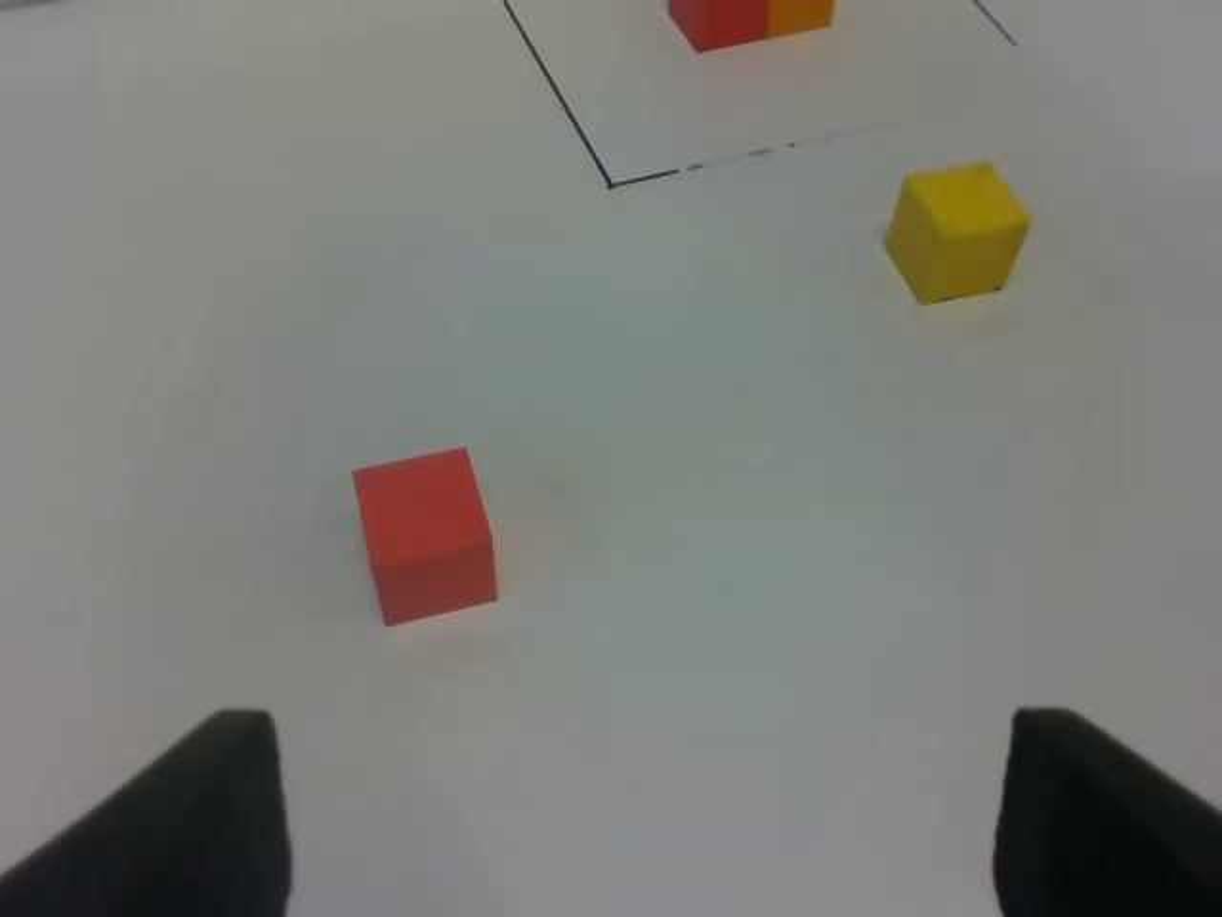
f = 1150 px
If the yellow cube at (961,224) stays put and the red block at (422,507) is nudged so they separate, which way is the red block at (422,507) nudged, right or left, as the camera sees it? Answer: Left
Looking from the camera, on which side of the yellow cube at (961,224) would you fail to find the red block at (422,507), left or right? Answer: Right
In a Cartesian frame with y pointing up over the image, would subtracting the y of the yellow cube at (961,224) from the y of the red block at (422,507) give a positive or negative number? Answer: Negative
